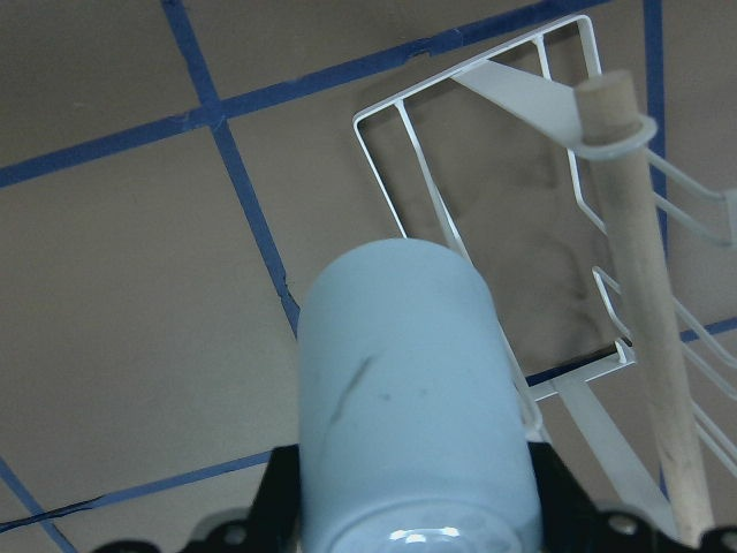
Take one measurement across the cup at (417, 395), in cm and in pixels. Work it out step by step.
Actual span: about 6.4 cm
Endpoints: (298, 395), (517, 395)
Span in pixels = 517 - 298 = 219 px
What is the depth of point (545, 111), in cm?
17.0
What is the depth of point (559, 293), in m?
0.354
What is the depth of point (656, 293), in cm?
14.8
